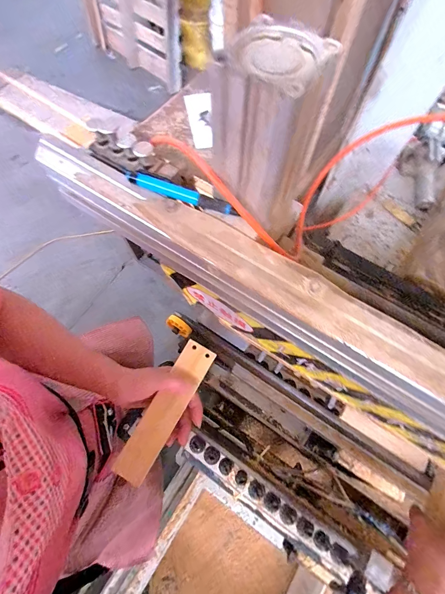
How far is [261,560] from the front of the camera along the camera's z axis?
1.071 metres

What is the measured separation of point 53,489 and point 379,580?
40.4 centimetres

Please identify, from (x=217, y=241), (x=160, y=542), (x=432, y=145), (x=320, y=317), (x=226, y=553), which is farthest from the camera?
(x=226, y=553)

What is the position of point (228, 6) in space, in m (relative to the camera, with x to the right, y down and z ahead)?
(0.006, -0.279, 0.271)

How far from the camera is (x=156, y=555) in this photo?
880 millimetres

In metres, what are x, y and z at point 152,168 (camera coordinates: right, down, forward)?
(-0.073, -0.133, 0.293)

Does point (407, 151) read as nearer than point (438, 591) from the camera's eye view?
No

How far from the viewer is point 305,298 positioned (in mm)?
243

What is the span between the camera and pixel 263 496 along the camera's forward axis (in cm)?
49.1

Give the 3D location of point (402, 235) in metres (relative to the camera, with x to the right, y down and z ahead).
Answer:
(0.429, -0.147, 0.670)

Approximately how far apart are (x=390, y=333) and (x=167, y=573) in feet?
4.420

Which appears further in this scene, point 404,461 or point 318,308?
point 404,461

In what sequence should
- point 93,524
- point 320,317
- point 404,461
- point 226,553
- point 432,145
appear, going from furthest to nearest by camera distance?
point 226,553
point 432,145
point 93,524
point 404,461
point 320,317

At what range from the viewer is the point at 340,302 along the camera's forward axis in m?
0.241

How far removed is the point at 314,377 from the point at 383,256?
17.32 inches

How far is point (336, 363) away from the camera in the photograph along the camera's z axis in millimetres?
298

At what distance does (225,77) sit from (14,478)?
1.013 feet

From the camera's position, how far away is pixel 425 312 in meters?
0.455

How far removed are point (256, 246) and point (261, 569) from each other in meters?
1.342

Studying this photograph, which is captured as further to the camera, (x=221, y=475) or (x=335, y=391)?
(x=221, y=475)

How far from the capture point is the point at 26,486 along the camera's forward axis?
206 mm

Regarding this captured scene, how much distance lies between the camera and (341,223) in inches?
27.31

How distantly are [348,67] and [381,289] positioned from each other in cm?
59.1
